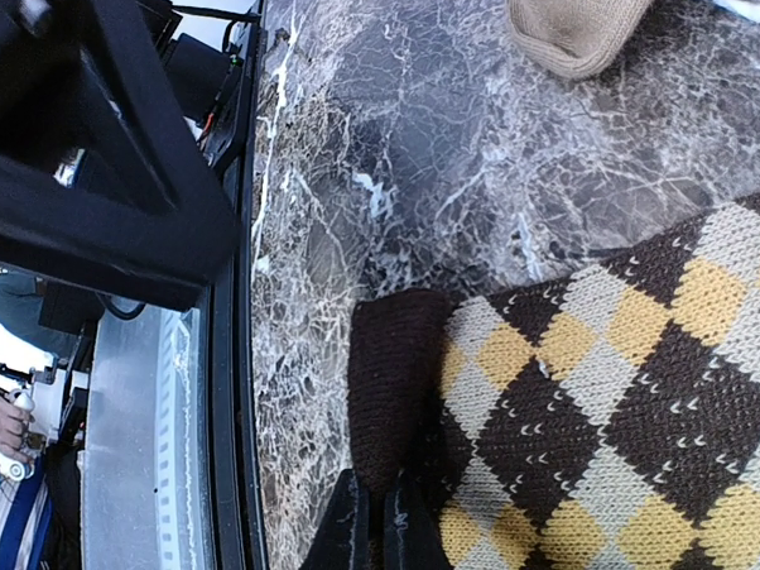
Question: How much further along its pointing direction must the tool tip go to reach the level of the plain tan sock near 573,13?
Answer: The plain tan sock near 573,13 is 33 mm ahead.

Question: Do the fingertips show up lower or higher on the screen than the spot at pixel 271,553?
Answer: In the picture, the fingertips appear higher than the spot at pixel 271,553.

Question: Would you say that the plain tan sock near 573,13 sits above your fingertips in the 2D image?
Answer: Yes.

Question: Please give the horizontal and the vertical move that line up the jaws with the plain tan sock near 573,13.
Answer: 43 mm right and 105 mm up.

